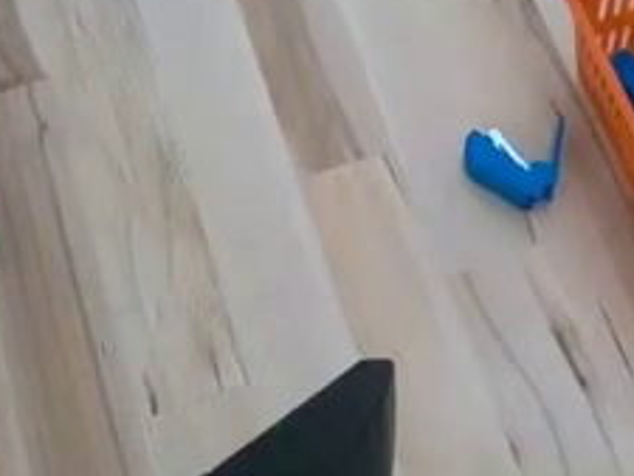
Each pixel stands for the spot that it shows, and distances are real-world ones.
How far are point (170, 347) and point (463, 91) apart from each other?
0.168 meters

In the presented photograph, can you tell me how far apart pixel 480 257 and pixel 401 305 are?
1.54 inches

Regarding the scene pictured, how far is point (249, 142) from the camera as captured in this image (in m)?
0.409

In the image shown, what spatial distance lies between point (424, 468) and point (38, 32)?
262mm

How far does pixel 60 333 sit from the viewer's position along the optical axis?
384 millimetres

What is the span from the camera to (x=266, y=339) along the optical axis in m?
0.375

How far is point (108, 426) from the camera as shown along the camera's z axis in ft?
1.208

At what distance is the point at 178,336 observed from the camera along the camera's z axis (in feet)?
1.243

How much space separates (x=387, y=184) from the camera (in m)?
0.395

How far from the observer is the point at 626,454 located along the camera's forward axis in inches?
13.51

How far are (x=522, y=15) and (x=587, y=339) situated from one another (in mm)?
158

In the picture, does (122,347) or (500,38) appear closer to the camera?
(122,347)

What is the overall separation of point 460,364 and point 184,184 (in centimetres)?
14.1

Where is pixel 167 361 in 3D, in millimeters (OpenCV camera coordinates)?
(-57, 49, 375)

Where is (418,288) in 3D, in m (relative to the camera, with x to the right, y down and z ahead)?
(0.043, 0.021, 0.376)

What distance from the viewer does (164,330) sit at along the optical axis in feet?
1.248

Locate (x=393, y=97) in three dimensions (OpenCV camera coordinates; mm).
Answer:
(35, -63, 410)

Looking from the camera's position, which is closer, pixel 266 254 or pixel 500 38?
pixel 266 254

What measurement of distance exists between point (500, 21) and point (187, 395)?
218 millimetres

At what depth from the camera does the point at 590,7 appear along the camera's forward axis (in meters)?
0.366
